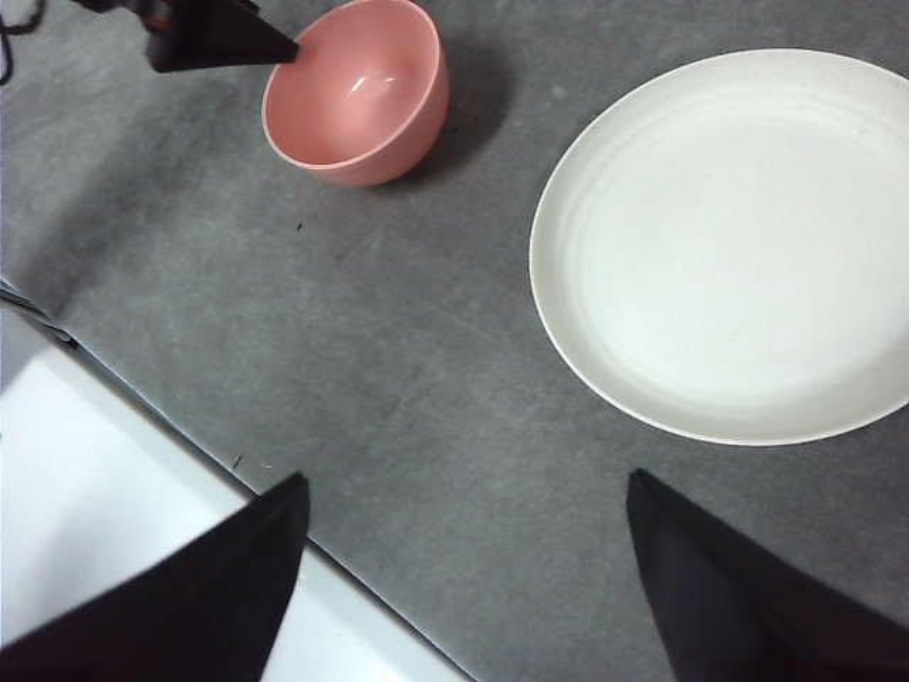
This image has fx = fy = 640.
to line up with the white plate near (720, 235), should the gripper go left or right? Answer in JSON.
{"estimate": "right"}
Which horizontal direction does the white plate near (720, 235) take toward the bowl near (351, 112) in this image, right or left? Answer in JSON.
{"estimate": "left"}
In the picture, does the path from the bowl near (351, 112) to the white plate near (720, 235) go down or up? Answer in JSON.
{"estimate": "down"}
